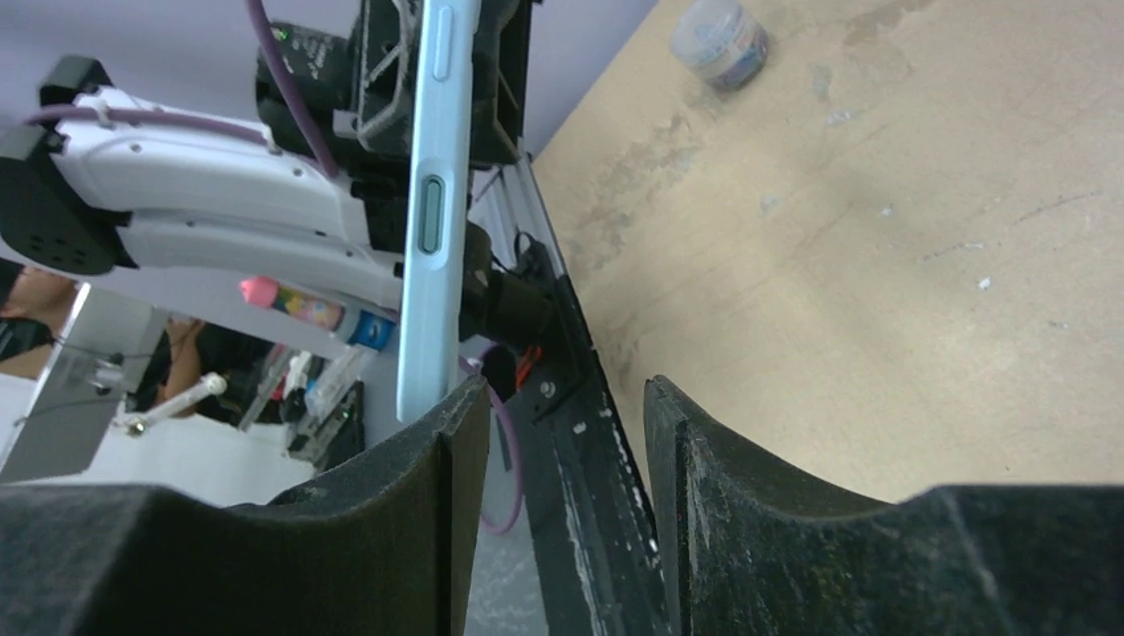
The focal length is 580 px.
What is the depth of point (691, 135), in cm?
48.5
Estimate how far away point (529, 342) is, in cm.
52.7
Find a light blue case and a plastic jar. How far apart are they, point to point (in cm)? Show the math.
Light blue case: pixel (435, 268), depth: about 13.6 cm
Plastic jar: pixel (720, 40), depth: about 42.5 cm
Gap across the image: about 24.5 cm
Depth gap = 42.5 - 13.6 = 28.9 cm
Distance = sqrt(gap across the image^2 + depth gap^2) = sqrt(24.5^2 + 28.9^2) = 37.9 cm
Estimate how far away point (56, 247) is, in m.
0.380
